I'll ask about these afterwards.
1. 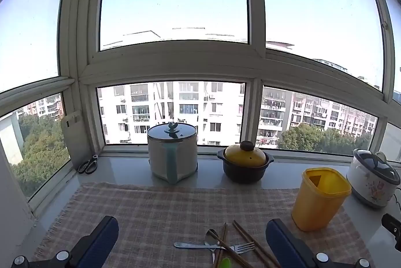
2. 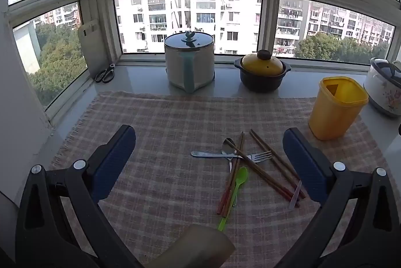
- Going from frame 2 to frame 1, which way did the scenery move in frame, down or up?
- Down
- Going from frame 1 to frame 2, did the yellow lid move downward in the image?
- No
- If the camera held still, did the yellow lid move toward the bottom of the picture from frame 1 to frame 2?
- No
